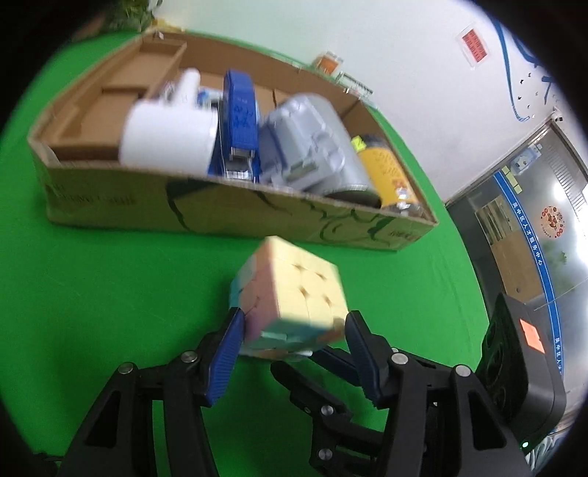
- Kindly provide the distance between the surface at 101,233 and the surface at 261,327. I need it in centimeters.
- ~16.1 centimeters
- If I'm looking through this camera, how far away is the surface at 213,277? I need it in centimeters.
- ~18.1 centimeters
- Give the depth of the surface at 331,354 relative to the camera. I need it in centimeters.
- ~13.4 centimeters
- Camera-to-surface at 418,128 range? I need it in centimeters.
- ~113.2 centimeters
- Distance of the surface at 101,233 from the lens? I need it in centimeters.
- ~14.1 centimeters
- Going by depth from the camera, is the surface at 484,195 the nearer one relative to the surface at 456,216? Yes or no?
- yes
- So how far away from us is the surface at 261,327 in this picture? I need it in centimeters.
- ~10.8 centimeters
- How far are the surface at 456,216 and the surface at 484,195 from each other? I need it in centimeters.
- ~44.1 centimeters
